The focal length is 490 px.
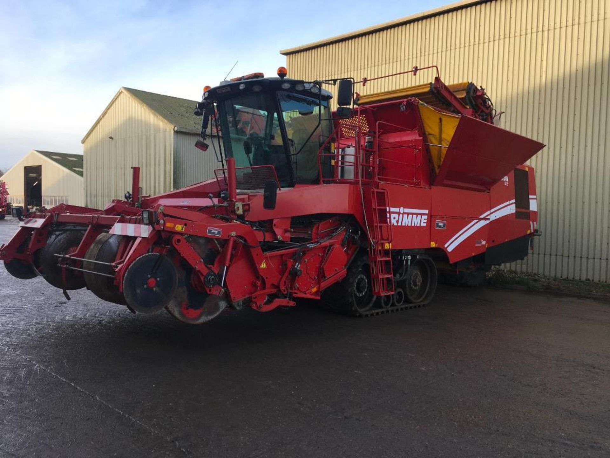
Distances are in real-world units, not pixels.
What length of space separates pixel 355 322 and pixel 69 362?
340 centimetres

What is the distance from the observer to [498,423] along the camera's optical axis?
3.46m

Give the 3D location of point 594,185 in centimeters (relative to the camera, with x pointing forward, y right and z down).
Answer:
(994, 587, -87)

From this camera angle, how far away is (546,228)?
1063 centimetres

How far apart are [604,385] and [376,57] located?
10557 millimetres

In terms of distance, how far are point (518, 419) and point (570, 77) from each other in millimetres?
8909

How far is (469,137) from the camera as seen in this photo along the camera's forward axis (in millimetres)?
6781

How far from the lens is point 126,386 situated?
392 cm

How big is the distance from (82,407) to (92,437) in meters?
0.50

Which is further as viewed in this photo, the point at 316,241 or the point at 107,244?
the point at 316,241

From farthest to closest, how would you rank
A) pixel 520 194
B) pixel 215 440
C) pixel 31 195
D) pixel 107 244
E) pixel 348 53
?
pixel 31 195 → pixel 348 53 → pixel 520 194 → pixel 107 244 → pixel 215 440

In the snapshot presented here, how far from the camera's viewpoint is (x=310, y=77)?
569 inches

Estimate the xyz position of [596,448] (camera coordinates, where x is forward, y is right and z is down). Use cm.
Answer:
(314, 187, 141)

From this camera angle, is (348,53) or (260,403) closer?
(260,403)

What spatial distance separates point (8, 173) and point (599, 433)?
45.3m

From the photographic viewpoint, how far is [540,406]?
379 cm

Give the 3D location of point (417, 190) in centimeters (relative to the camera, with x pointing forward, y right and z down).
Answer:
(679, 156, -54)

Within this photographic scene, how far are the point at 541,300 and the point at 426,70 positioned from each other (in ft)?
21.2

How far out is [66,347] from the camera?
4867mm

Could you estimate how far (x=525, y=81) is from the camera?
10727 mm

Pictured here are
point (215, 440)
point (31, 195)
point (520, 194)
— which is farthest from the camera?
point (31, 195)

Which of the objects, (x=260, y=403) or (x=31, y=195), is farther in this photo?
(x=31, y=195)

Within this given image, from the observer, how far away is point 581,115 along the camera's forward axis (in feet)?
32.9
